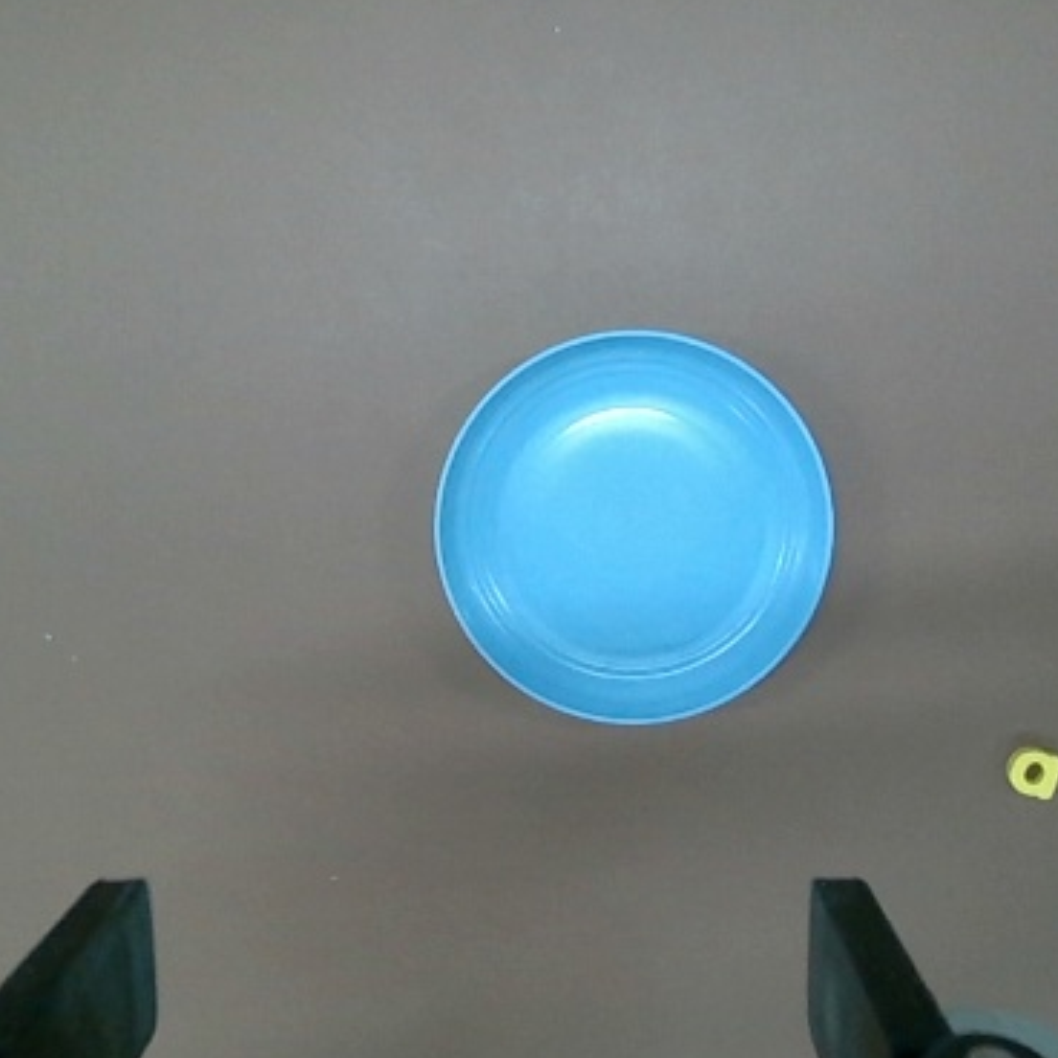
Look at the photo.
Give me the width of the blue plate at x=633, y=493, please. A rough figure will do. 0.20 m
